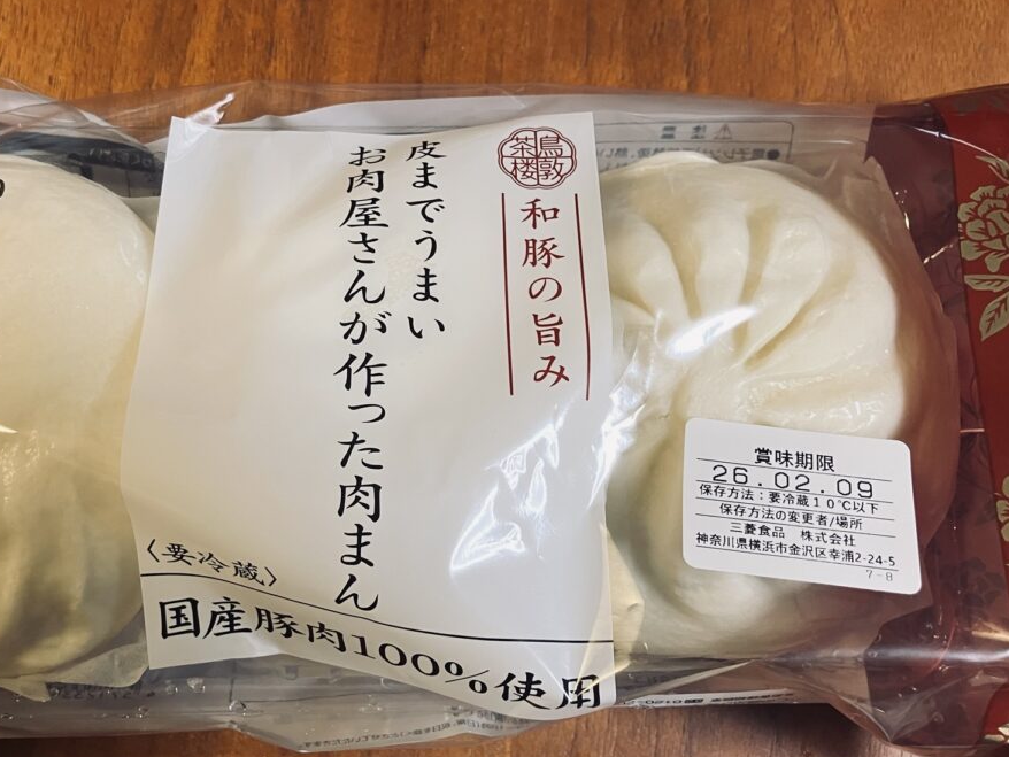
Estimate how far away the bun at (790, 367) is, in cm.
22.2
